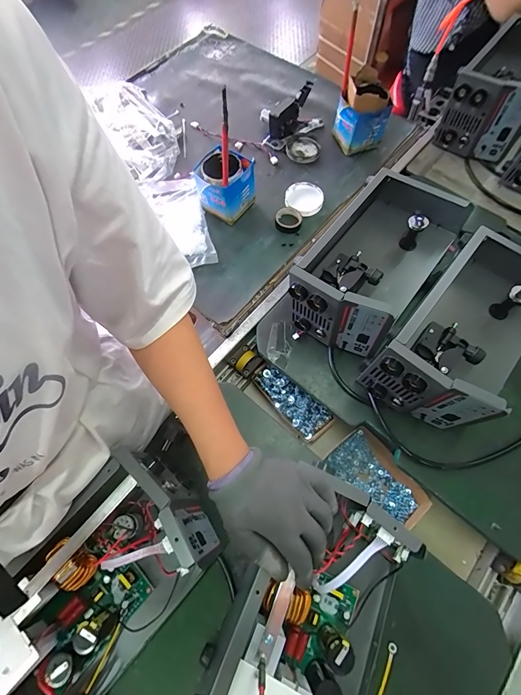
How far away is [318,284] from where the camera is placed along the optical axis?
19.08 inches

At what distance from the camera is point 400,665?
44.6 cm

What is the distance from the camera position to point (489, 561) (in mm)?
527

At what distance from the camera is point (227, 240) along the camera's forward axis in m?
0.732

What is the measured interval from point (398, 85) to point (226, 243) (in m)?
0.980

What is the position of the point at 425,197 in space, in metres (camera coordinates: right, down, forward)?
(0.281, -0.255, 0.554)

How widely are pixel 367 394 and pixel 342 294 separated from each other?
199 mm

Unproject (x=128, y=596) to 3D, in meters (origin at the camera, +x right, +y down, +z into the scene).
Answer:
(-0.164, 0.309, 0.406)

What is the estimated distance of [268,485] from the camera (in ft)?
1.154

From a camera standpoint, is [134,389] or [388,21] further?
[388,21]

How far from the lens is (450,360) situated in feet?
1.560

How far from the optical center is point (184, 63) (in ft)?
3.043

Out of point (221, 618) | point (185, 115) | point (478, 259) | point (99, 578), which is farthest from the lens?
point (185, 115)

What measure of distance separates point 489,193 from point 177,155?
2.446 feet

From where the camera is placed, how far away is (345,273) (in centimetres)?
52.2

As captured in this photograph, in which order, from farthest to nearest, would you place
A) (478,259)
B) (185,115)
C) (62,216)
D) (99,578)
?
(185,115) > (478,259) > (99,578) > (62,216)

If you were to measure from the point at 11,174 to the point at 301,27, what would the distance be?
2649mm

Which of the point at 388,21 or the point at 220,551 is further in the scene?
the point at 388,21

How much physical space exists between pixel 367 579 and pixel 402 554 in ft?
0.272

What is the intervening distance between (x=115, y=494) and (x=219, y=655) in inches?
9.91

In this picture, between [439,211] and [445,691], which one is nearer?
[445,691]

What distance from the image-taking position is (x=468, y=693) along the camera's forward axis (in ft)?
1.416

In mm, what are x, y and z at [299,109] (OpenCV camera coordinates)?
(94, -577, 792)
